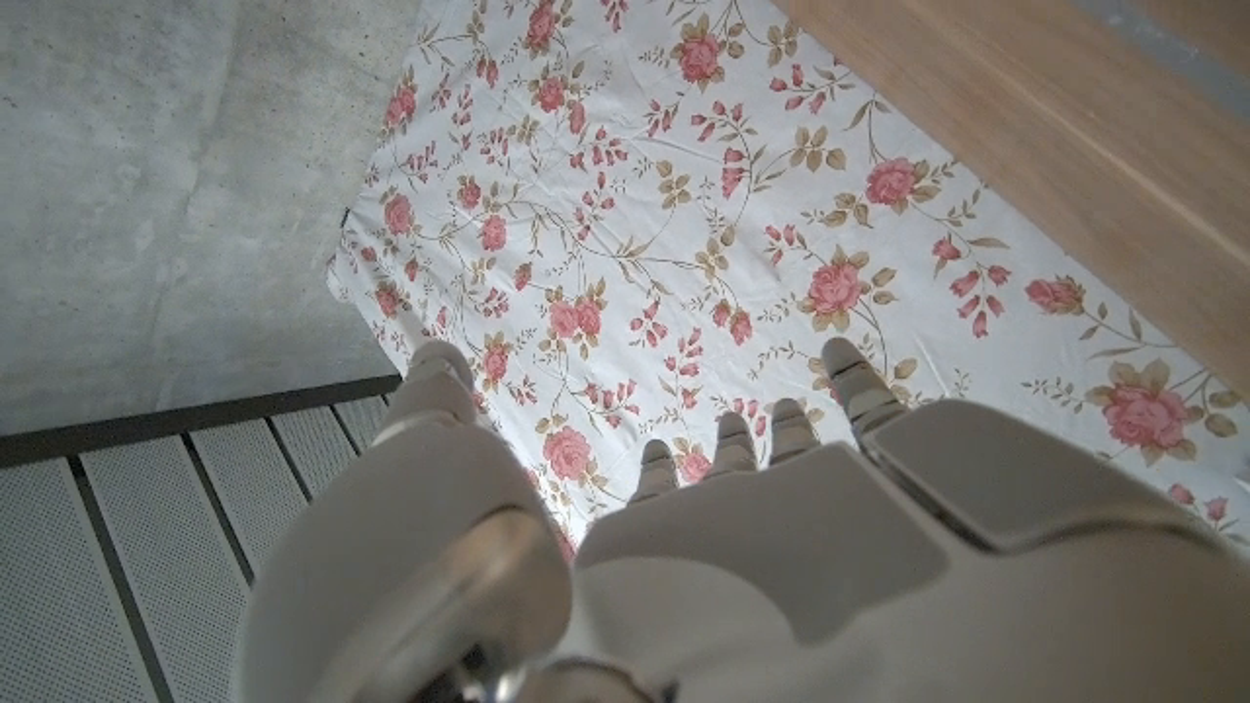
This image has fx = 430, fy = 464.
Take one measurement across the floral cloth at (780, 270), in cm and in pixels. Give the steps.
Actual size ≈ 128.1 cm
Edges: (329, 269), (1086, 271)
Size in pixels = √((1086 − 329)² + (271 − 269)²) = 757 px
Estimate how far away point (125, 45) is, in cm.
68.3
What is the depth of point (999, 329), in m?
0.452
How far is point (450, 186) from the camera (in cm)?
81.9
